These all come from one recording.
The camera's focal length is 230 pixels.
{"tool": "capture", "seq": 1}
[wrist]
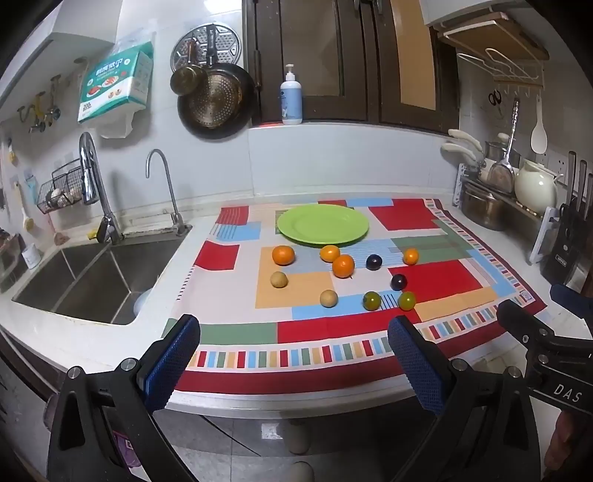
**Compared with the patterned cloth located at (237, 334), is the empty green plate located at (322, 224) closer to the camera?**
no

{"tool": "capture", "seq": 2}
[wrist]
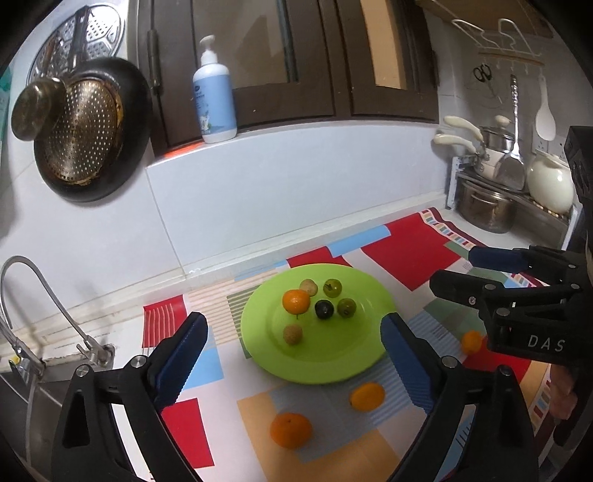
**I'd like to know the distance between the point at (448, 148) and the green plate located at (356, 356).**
0.613 metres

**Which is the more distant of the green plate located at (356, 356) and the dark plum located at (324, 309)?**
the dark plum

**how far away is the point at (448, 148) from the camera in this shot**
0.495 metres

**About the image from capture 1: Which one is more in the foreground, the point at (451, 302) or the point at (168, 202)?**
the point at (451, 302)

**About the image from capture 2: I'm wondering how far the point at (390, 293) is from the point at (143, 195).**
0.422 metres

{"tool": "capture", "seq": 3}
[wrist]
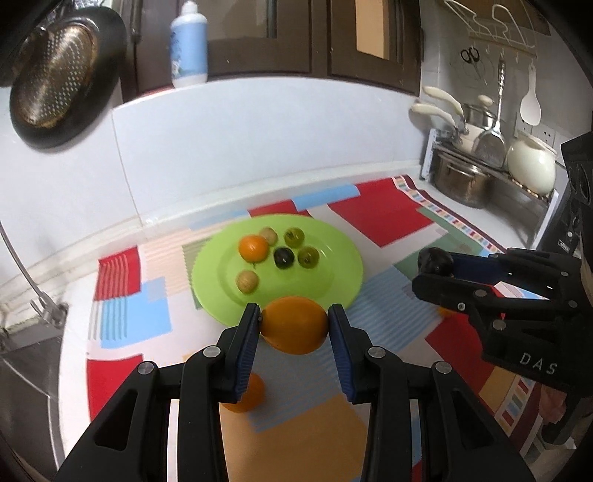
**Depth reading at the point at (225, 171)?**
0.353 metres

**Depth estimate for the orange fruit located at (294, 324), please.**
0.105 metres

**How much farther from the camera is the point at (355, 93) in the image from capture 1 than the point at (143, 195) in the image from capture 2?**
0.278 metres

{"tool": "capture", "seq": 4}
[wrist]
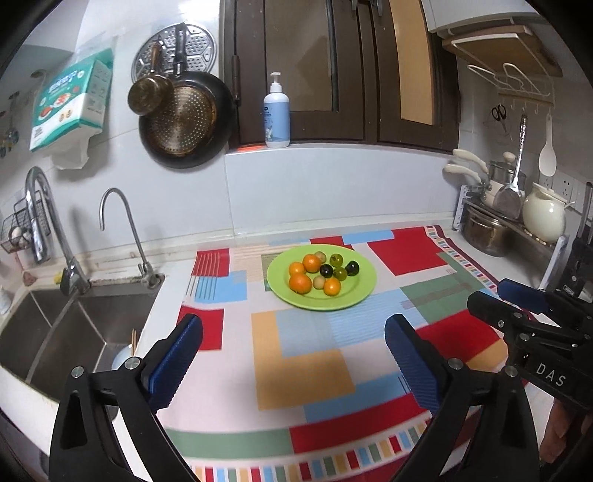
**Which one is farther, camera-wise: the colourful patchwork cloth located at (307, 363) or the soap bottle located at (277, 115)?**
the soap bottle

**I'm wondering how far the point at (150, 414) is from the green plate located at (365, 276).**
0.437 metres

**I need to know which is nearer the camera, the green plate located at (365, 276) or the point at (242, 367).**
the point at (242, 367)

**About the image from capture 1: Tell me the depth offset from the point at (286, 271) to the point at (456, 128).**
0.197 metres

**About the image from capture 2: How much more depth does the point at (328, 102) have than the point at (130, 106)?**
0.199 metres

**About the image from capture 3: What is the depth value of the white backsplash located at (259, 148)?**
0.355 metres

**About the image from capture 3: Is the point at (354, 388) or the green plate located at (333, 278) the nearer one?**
the point at (354, 388)

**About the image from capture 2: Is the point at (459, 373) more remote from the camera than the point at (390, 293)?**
no

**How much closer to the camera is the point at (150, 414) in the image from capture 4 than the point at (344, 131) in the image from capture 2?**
0.324 metres

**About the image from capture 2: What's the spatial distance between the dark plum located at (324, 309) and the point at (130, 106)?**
0.386 metres

